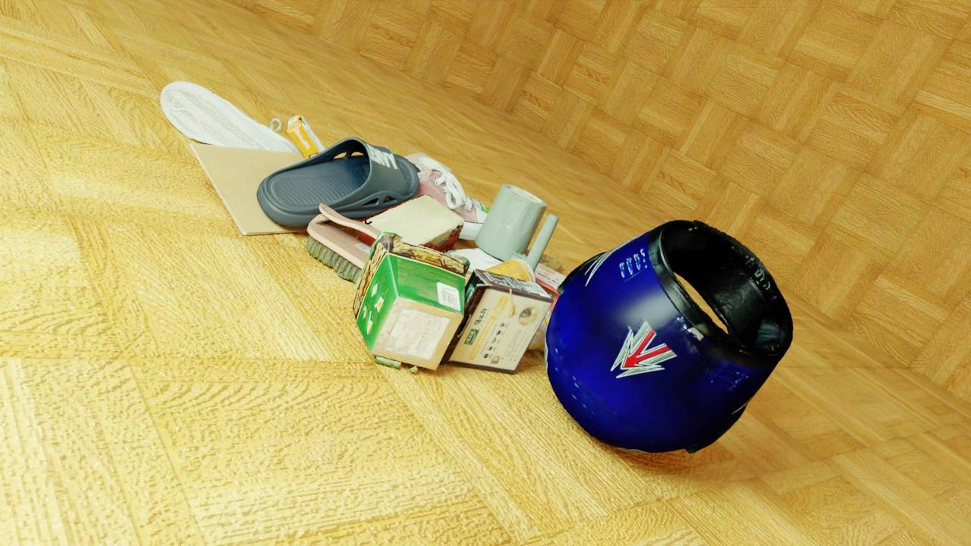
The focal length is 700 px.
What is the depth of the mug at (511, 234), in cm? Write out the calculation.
Edges: (532, 194), (500, 260)
Actual span across the line of sight ≈ 11.5 cm
Apparent span = √((532 - 500)² + (260 - 194)²) = 73 px
Depth = focal length × actual span / apparent span = 700 × 11.5 / 73 = 110.3 cm
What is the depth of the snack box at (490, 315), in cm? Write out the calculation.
Edges: (512, 277), (481, 369)
Actual span across the line of sight ≈ 11.5 cm
Apparent span = √((512 - 481)² + (369 - 277)²) = 97 px
Depth = focal length × actual span / apparent span = 700 × 11.5 / 97 = 83.0 cm
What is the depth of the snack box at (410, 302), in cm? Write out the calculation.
Edges: (431, 248), (388, 365)
Actual span across the line of sight ≈ 13.9 cm
Apparent span = √((431 - 388)² + (365 - 248)²) = 125 px
Depth = focal length × actual span / apparent span = 700 × 13.9 / 125 = 77.8 cm
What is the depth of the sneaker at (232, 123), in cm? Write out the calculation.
Edges: (174, 82), (294, 152)
Actual span across the line of sight ≈ 22.1 cm
Apparent span = √((294 - 174)² + (152 - 82)²) = 139 px
Depth = focal length × actual span / apparent span = 700 × 22.1 / 139 = 111.3 cm
